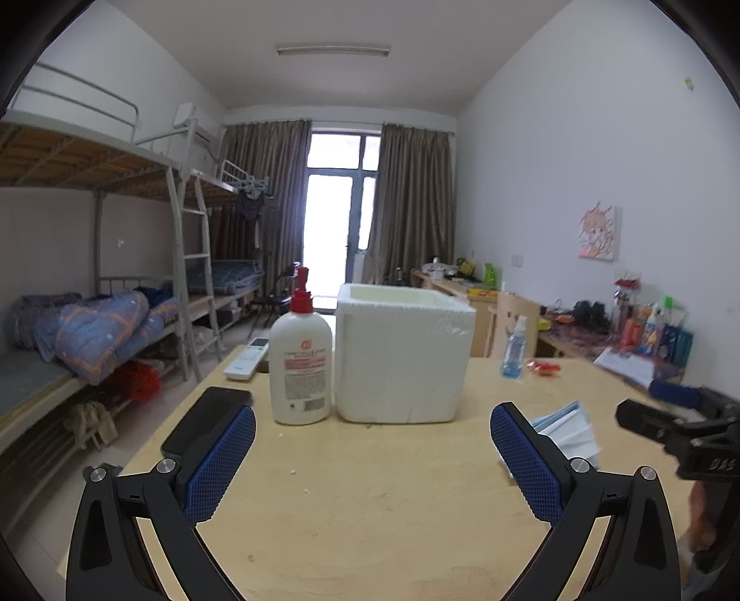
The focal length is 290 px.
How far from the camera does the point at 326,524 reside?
0.200 metres

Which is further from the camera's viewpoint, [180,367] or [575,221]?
[180,367]

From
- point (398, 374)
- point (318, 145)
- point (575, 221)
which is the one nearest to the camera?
point (398, 374)

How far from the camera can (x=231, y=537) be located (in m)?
0.164

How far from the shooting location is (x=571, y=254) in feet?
4.635

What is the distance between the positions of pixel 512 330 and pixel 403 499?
1073mm

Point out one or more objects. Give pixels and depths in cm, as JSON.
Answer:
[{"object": "white foam box", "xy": [401, 352], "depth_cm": 33.9}, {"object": "lotion bottle", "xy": [301, 365], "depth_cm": 32.2}, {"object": "black phone", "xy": [204, 419], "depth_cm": 30.0}, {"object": "wooden table", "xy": [393, 499], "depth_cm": 23.6}, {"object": "white remote", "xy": [248, 361], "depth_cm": 47.1}]

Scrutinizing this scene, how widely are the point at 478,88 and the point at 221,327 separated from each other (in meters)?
4.053

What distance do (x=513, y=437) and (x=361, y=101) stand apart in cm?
431.5

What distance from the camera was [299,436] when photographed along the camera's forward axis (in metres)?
0.321

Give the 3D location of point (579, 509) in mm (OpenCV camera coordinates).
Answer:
(52, 47, 45)

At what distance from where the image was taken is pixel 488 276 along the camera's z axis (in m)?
2.477

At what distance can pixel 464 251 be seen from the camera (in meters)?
3.246

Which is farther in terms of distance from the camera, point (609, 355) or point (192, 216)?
point (192, 216)

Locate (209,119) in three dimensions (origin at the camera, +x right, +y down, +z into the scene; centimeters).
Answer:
(-207.5, -259.2, 251.0)

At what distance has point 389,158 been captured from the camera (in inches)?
132.24

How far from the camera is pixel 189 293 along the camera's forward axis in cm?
252.0

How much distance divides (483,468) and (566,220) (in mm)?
1801
